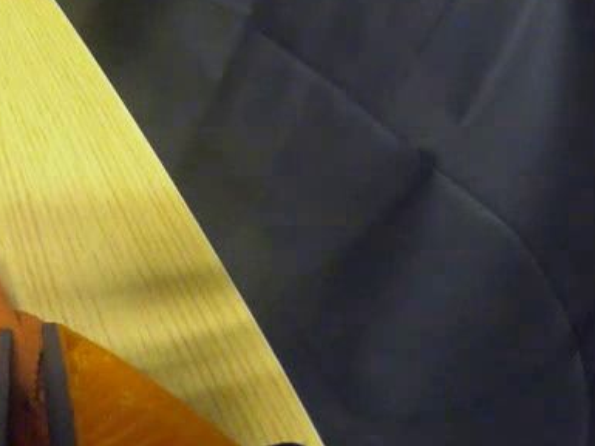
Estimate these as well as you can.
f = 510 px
Q: Tell me how far into the scene point (27, 167) sits, measured from the camera. Measure in centimetres. Just the number.
A: 17.7
Q: Is it the case that point (138, 33) is closer to the camera than point (178, 147)? Reply YES or NO.
A: YES.
Q: Could you estimate how far point (357, 150) is from the camera in centimetres? Just the number.
A: 56.9
Q: Checking: how far is point (124, 210) from point (138, 33) in centimetres? Just the number.
A: 46.8
Q: By how much does the camera's distance to point (141, 141) exceed its distance to point (8, 176) in centimetres? Just the number.
A: 3.7
Q: In this picture, how far from the camera is point (124, 210) in centimetres? Just the number.
A: 18.3
